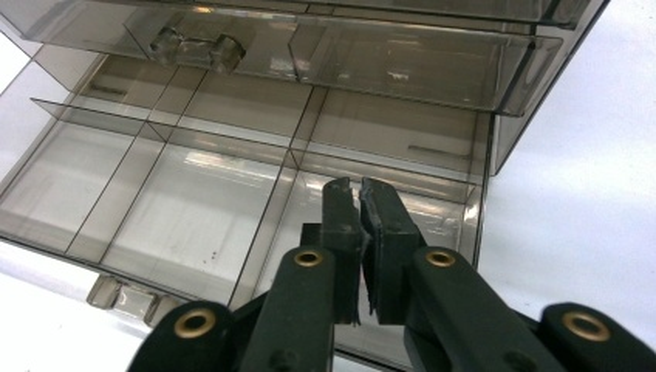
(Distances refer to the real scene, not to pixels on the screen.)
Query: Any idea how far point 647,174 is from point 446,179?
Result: 8.0 cm or so.
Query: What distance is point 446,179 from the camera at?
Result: Depth: 14.0 cm.
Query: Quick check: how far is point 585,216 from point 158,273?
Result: Straight line: 17.3 cm.
